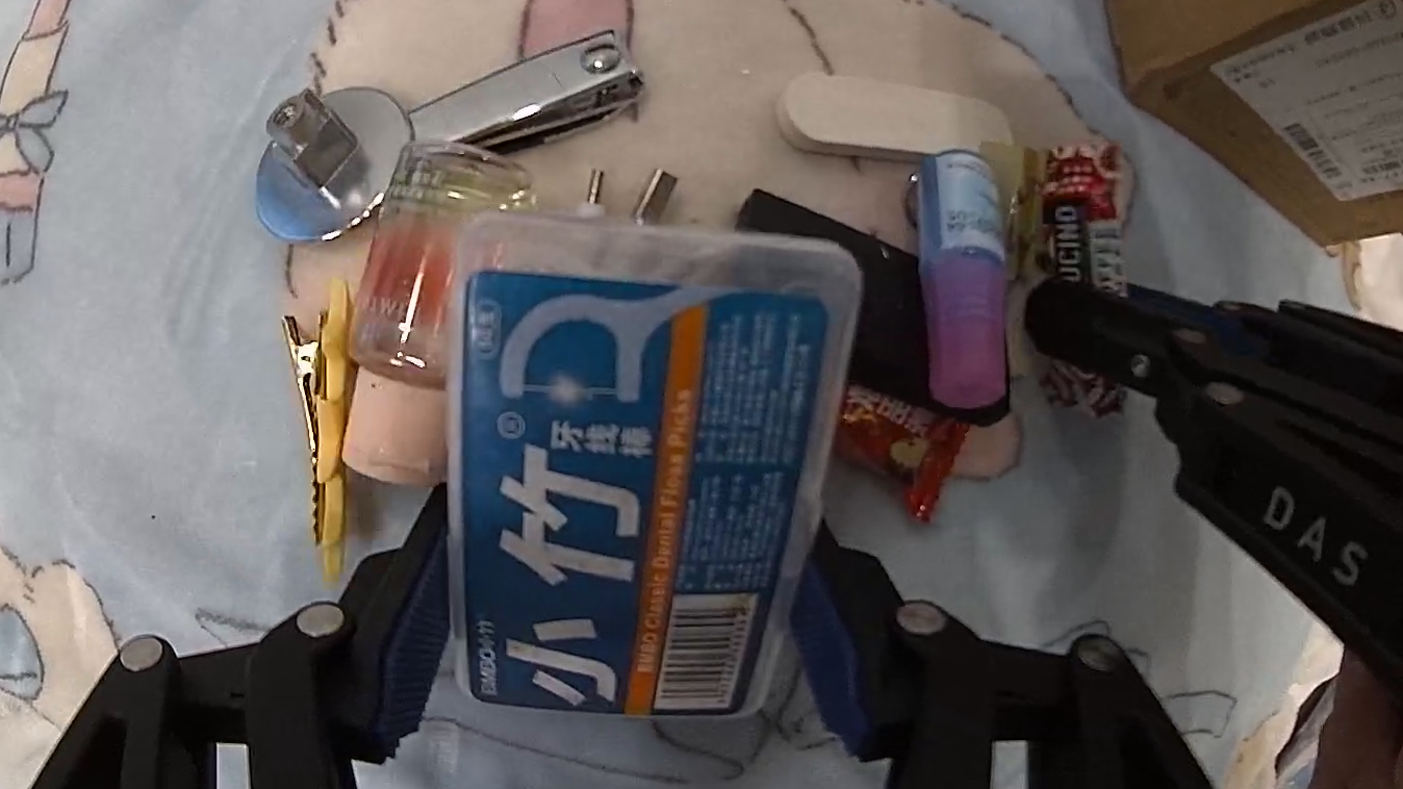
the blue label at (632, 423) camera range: 8.1 cm
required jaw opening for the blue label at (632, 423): 4.6 cm
